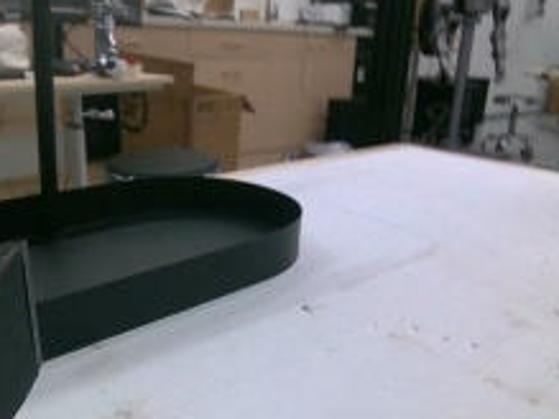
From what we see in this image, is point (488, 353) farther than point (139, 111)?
No

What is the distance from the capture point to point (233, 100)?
7.903ft

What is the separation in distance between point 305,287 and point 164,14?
9.067ft

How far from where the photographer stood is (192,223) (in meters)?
0.43

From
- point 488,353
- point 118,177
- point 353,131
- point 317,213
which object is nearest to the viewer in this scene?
point 488,353

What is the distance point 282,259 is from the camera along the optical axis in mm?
349

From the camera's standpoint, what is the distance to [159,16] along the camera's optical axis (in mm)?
2751

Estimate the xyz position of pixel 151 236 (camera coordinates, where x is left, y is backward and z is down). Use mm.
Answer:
(94, -402, 20)

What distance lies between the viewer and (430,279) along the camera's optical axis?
0.36 metres

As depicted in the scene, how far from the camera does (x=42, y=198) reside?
14.57 inches

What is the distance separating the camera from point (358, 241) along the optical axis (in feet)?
1.37

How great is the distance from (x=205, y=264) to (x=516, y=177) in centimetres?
47.1

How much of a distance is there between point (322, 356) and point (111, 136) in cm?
254.1

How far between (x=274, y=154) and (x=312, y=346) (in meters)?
3.22

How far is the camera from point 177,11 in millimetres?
2880

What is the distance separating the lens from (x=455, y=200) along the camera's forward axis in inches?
21.32

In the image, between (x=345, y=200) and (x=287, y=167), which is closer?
(x=345, y=200)

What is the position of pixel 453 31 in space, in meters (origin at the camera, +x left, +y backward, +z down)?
(-1.111, -3.691, -1.139)

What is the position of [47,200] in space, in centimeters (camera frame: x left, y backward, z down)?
(15.9, -37.0, -0.6)

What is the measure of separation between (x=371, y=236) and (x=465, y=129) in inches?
157.74

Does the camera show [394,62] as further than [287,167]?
Yes

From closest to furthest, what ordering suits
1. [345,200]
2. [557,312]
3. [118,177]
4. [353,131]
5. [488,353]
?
[488,353], [557,312], [345,200], [118,177], [353,131]

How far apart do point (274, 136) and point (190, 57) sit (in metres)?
0.78
